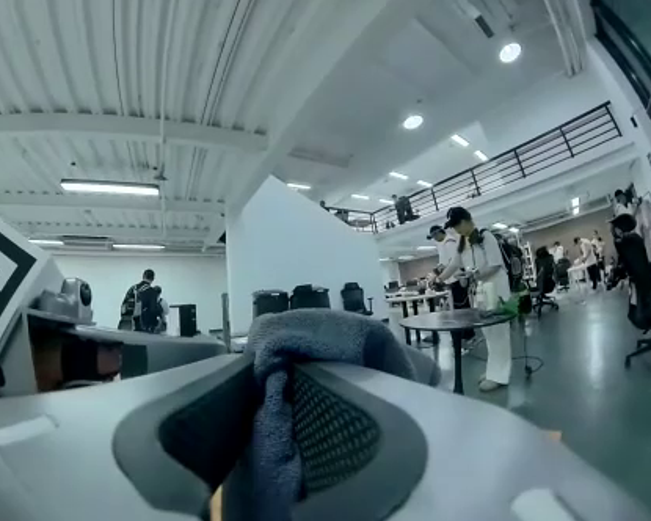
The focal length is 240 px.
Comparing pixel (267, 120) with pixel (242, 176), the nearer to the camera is pixel (267, 120).
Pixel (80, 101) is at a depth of 1.03 metres.
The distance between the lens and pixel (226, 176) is 2.90 metres.
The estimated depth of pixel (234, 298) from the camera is 3.48 metres.
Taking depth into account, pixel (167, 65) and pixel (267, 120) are 1.04 metres apart.
